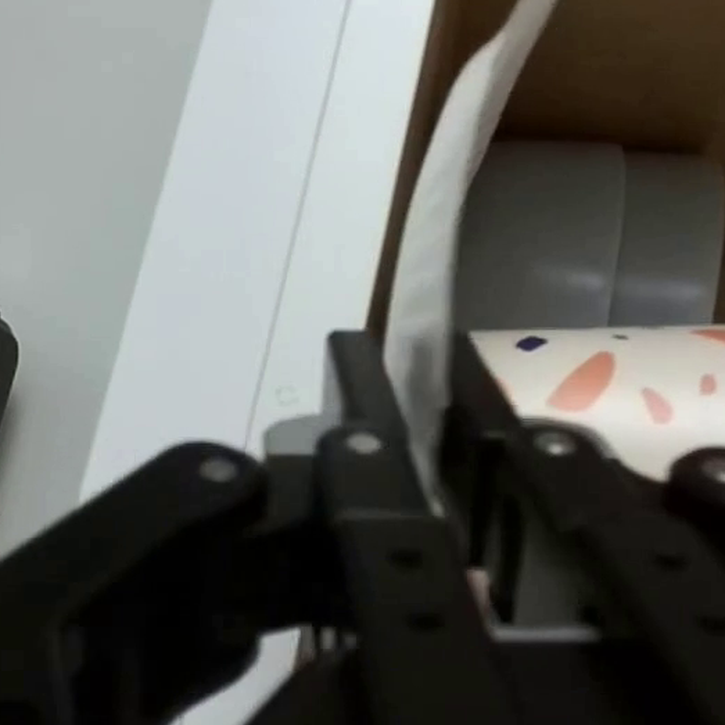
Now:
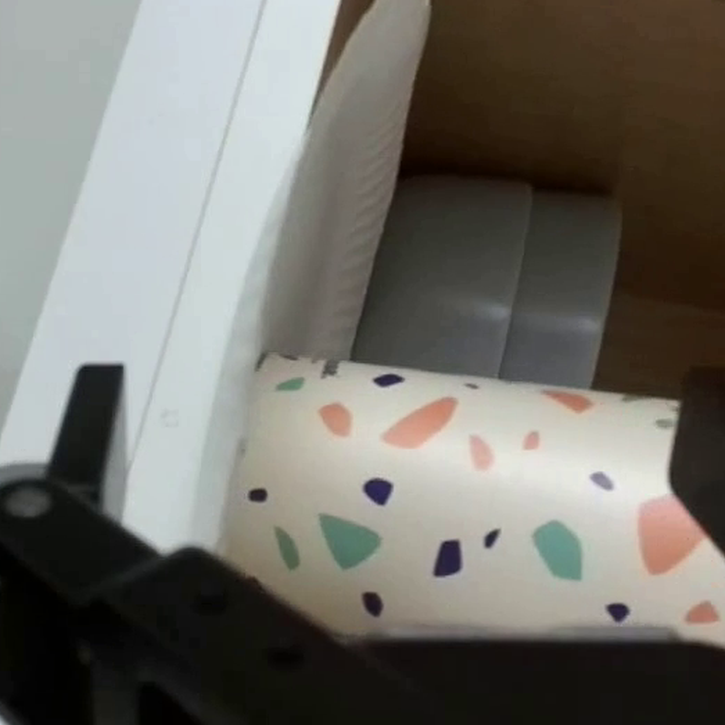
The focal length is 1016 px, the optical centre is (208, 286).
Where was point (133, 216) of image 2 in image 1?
[231, 179]
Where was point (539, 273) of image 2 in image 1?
[641, 241]
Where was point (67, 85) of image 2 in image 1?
[110, 69]
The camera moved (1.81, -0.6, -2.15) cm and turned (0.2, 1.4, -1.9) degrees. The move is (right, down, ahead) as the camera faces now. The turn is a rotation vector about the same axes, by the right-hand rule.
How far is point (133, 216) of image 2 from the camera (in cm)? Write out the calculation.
Same point in image 1: (231, 179)
Lens distortion: small
Without the rotation = (231, 179) rotated by (-0.2, -1.4, 1.9) degrees = (210, 183)
Disparity in x = 210 − 133 = 77 px
Pixels from centre = 210 − 208 = 2 px
Depth = (focal length × move right − pixels from centre × move ahead) ÷ disparity = (1016 × 1.81 − 2 × (-2.15)) ÷ 77 = (1838.96 − (-4.3)) ÷ 77 = 1843.26 ÷ 77 = 23.9 cm
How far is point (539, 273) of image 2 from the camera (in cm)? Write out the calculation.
Same point in image 1: (641, 241)
Lens distortion: small
Without the rotation = (641, 241) rotated by (-0.2, -1.4, 1.9) degrees = (613, 259)
Disparity in x = 613 − 539 = 74 px
Pixels from centre = 613 − 208 = 405 px
Depth = (focal length × move right − pixels from centre × move ahead) ÷ disparity = (1016 × 1.81 − 405 × (-2.15)) ÷ 74 = (1838.96 − (-870.75)) ÷ 74 = 2709.71 ÷ 74 = 36.6 cm
